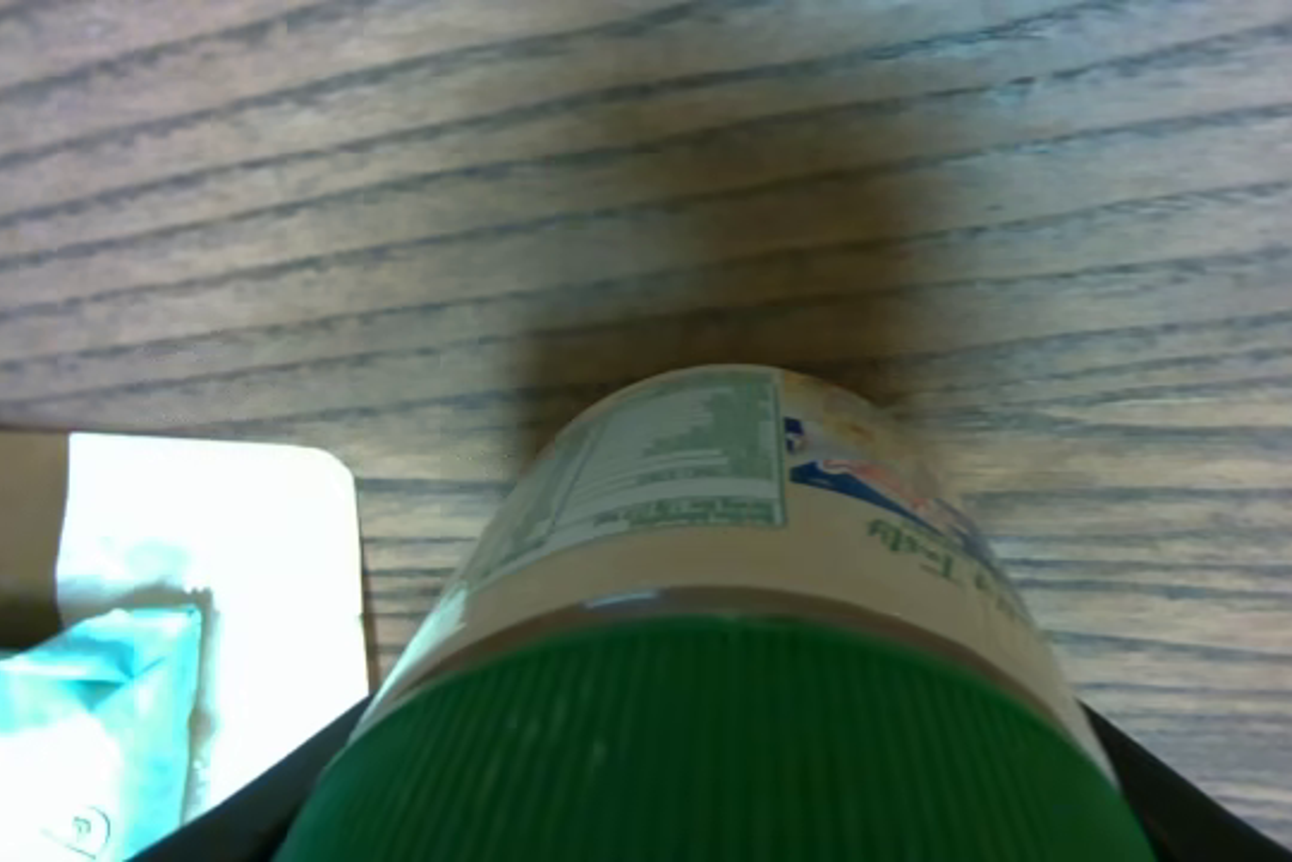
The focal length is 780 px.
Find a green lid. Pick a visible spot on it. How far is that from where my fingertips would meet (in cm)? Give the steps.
Where the fingertips would meet: at (738, 712), depth ≈ 9.5 cm
Green lid: at (685, 738), depth ≈ 5.1 cm
Forward = object depth - fingertip depth = 5.1 - 9.5 = -4.4 cm
Right of the fingertips ≈ -0.3 cm
Down from the fingertips ≈ -1.4 cm
Total distance = √(forward² + right² + down²) = √((-4.4)² + (-0.3)² + (-1.4)²) = 4.6 cm
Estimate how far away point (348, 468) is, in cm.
12.0
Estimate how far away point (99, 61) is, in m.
0.102
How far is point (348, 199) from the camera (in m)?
0.106
